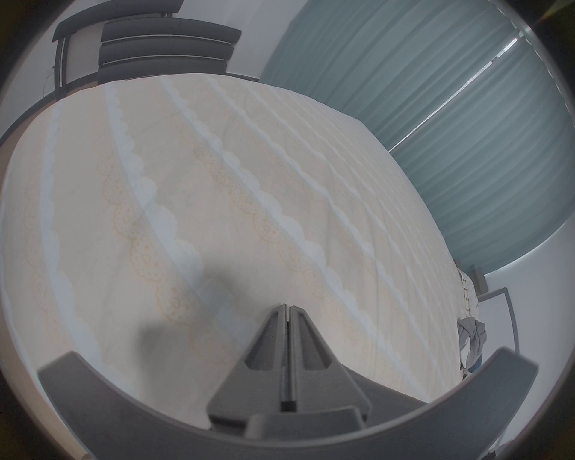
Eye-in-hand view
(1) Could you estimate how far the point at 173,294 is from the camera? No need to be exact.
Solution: 7 centimeters
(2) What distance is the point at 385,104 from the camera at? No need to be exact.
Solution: 92 centimeters
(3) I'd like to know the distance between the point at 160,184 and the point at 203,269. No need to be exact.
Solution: 7 centimeters
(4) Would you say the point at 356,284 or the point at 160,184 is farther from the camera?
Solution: the point at 356,284
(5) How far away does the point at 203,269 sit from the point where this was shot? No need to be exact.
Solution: 8 centimeters
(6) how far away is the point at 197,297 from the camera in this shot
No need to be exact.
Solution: 7 centimeters
